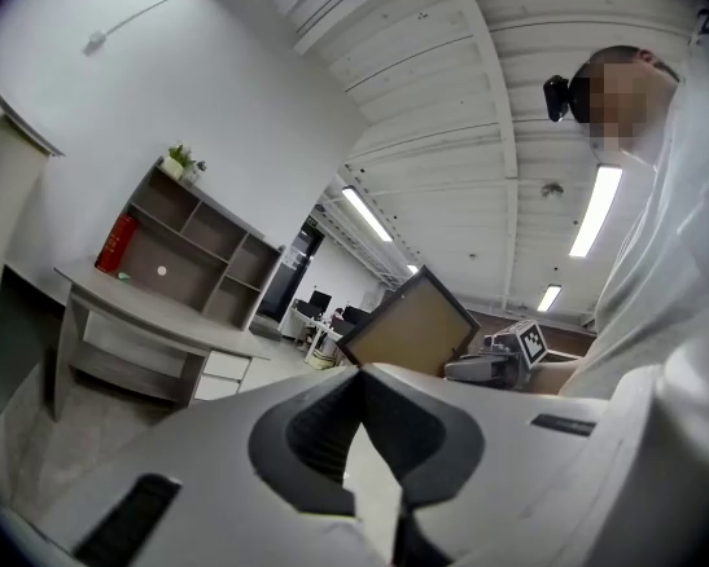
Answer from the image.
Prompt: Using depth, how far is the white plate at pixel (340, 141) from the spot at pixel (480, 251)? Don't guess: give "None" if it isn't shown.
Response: None

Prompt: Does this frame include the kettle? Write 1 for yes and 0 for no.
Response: 0

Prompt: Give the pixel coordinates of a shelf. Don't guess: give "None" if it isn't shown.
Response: (182, 240)

